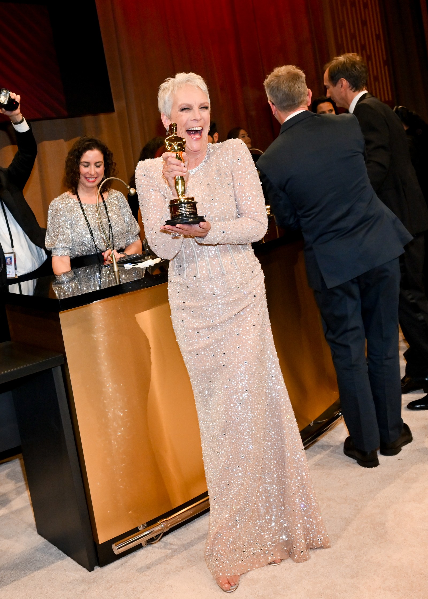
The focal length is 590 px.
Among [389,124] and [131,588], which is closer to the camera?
[131,588]

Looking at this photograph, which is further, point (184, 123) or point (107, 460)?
point (107, 460)

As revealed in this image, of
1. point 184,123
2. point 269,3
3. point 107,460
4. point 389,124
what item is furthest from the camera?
point 269,3

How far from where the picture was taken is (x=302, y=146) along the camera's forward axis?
2668mm

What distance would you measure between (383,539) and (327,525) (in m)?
0.26

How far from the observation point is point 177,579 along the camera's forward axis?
234cm

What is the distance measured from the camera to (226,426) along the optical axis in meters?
2.21

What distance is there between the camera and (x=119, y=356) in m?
2.56

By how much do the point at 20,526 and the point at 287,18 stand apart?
647cm

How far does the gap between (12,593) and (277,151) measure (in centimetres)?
223

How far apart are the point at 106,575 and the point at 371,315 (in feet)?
5.62

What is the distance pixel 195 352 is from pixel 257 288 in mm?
338

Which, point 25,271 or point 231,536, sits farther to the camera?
point 25,271

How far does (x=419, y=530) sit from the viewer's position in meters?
2.35

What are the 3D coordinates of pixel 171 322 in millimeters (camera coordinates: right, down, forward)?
(-191, 104, 2662)

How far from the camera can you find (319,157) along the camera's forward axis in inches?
105

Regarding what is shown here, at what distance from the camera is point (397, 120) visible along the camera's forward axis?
3.39 metres

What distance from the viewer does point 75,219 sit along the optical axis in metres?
3.89

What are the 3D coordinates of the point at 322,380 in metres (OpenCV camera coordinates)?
(0.66, 0.49, 3.58)

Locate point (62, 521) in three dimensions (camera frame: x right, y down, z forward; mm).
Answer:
(-680, 994, 2631)

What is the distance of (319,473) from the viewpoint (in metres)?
3.00

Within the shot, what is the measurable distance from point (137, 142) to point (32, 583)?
487cm

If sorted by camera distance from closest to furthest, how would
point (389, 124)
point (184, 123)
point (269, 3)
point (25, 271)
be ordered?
point (184, 123)
point (389, 124)
point (25, 271)
point (269, 3)
